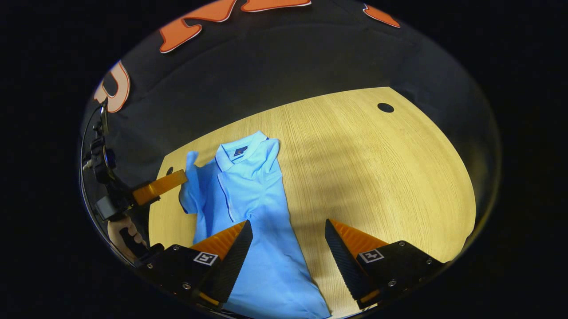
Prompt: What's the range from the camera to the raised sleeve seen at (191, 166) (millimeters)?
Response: 263 mm.

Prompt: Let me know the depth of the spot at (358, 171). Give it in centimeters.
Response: 24 cm.

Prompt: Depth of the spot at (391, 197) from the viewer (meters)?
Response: 0.19 m.

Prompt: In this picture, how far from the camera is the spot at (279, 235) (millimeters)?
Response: 215 mm.

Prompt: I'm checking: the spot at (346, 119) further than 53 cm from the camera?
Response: No.

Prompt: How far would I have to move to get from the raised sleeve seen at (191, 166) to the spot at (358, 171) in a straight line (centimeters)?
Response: 35 cm.

